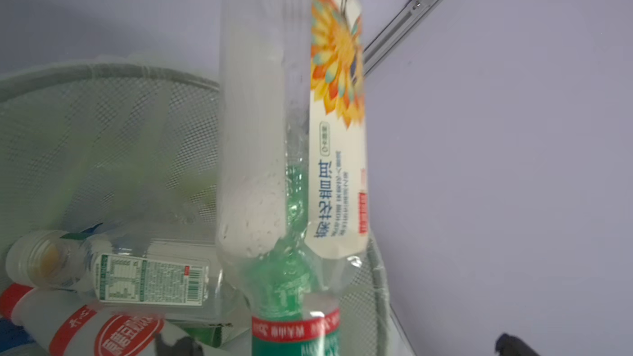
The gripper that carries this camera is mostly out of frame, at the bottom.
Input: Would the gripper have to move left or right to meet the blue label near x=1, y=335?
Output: left
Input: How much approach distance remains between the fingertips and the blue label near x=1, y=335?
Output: 9.3 cm
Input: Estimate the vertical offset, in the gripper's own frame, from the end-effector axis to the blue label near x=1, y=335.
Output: 11.2 cm down
